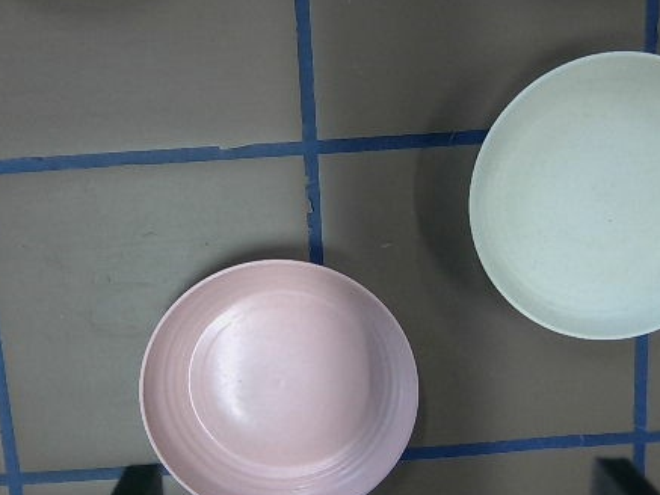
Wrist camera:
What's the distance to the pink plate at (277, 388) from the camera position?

The depth is 53 centimeters.

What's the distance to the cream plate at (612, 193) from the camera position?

The depth is 51 centimeters.

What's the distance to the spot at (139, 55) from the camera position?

The depth is 48 centimeters.

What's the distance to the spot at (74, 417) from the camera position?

The depth is 53 centimeters.

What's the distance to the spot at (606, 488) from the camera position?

The depth is 14 centimeters.

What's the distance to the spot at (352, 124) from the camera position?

The depth is 50 centimeters.

